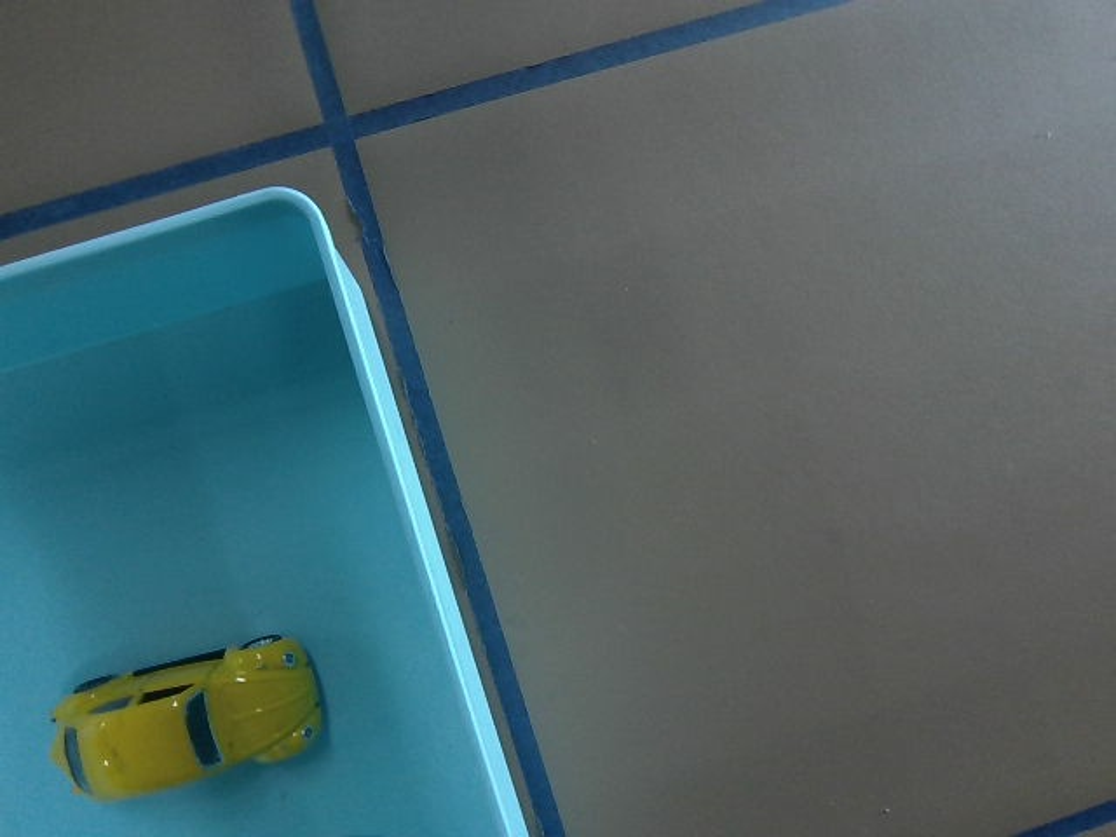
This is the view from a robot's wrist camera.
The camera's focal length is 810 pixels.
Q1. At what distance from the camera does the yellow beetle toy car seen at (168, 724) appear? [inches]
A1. Approximately 12.2 inches.

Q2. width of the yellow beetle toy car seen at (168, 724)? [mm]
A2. I'd estimate 50 millimetres.

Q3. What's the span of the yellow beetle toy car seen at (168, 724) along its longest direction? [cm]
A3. I'd say 10.6 centimetres.

